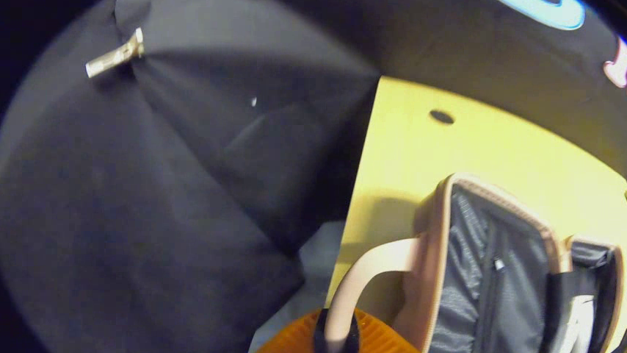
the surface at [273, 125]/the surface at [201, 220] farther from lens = the surface at [273, 125]
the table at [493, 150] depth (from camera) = 36.3 cm
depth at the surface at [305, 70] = 45.2 cm
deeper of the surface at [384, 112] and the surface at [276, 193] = the surface at [276, 193]
